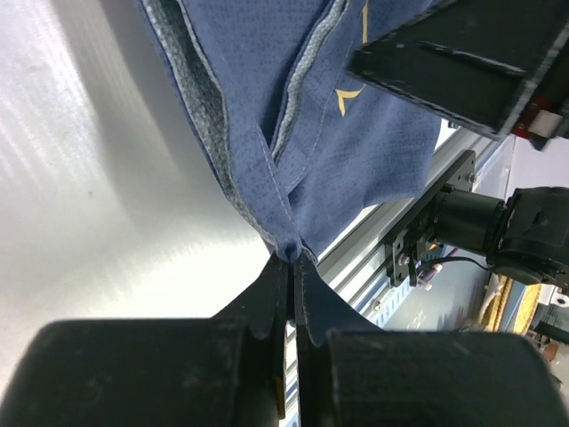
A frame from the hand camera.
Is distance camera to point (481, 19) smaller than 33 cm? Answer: yes
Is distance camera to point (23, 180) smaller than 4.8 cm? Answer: no
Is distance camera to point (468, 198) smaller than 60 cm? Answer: yes
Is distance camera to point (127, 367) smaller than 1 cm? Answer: no
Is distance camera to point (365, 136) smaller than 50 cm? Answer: yes
